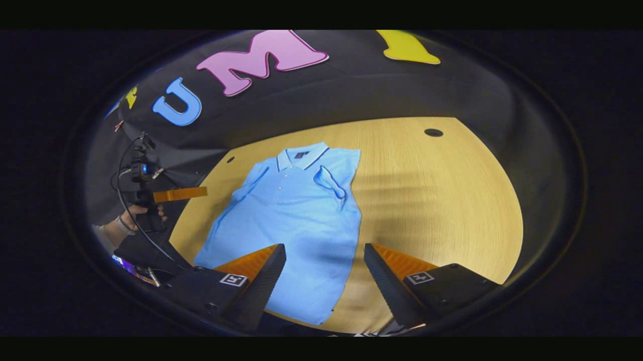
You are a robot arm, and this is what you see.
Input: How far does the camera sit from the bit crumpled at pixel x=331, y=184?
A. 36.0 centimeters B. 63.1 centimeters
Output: A
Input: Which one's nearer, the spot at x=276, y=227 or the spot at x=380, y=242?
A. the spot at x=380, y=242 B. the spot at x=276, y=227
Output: A
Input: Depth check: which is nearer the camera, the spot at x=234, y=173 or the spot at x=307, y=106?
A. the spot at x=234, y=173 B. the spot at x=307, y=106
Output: B
